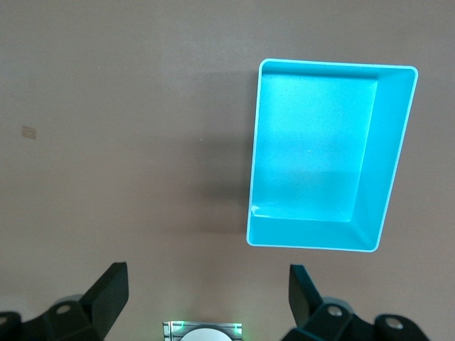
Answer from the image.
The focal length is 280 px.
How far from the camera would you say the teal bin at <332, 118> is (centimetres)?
52.9 cm.
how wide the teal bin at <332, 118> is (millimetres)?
253 mm.
